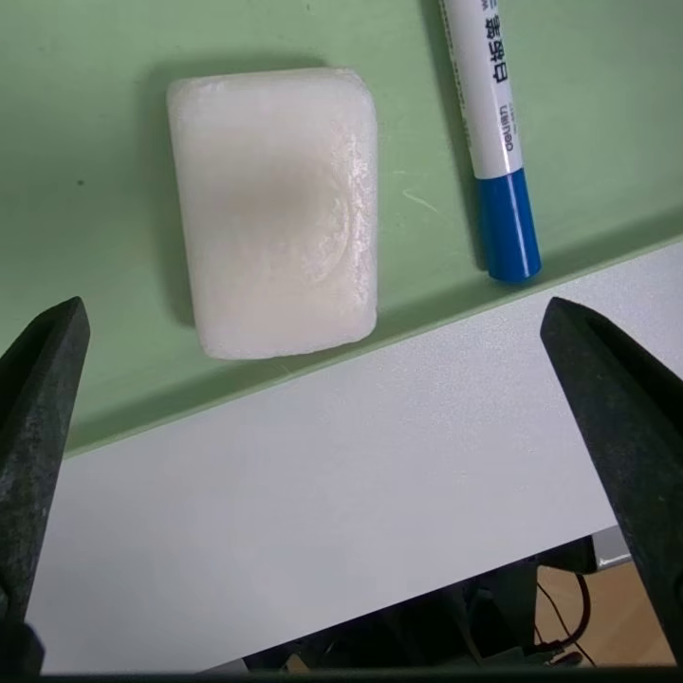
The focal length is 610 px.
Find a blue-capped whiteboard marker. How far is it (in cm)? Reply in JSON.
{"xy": [504, 216], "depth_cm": 20.4}
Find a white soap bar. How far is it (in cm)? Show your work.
Pixel: (272, 131)
Edge pixels: (268, 72), (295, 353)
Size in pixels = sqrt((295 - 268)**2 + (353 - 72)**2) = 282 px
Actual size ~ 8.4 cm
Depth = focal length * actual size / size in pixels = 610 * 8.4 / 282 = 18.2 cm
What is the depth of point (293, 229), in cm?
18.4
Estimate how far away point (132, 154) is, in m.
0.196
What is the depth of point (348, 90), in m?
0.173
